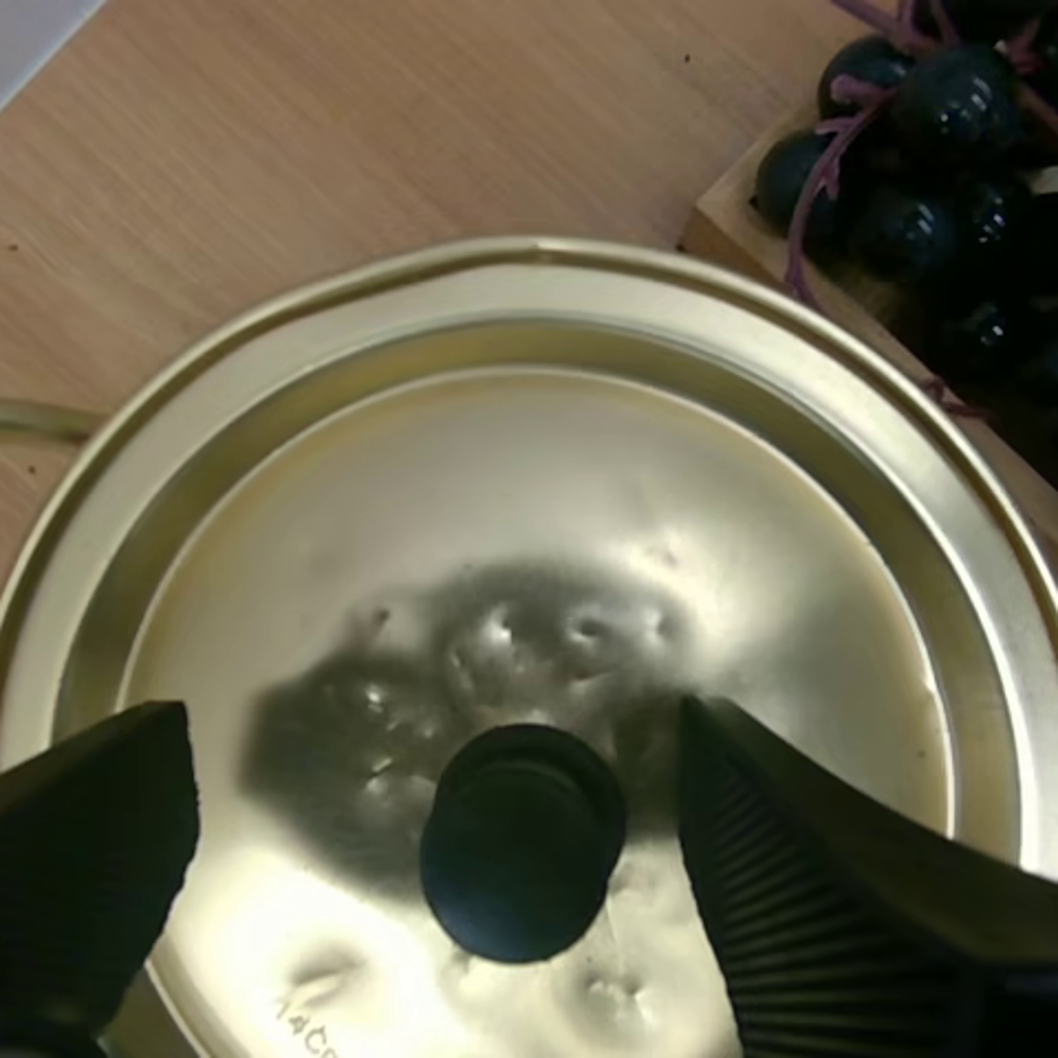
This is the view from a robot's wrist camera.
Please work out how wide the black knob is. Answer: 0.023 m
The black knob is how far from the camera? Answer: 0.102 m
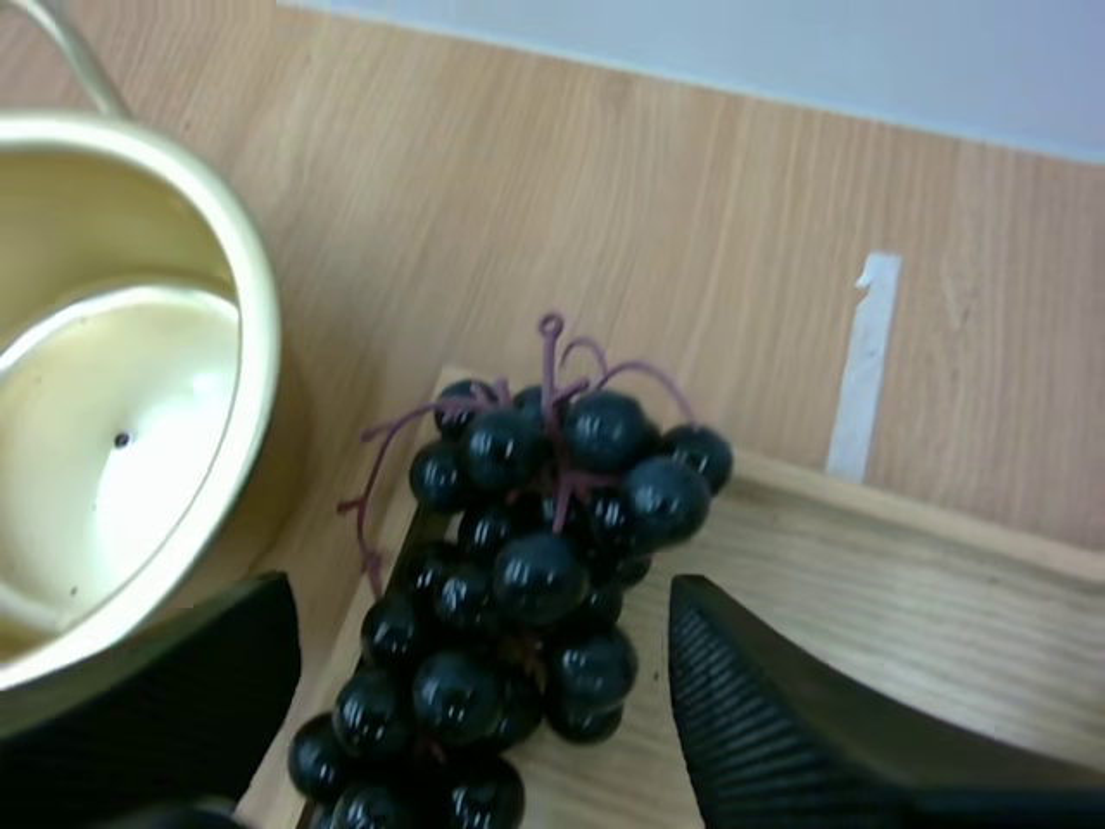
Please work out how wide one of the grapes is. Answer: 0.021 m
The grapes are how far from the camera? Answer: 0.144 m
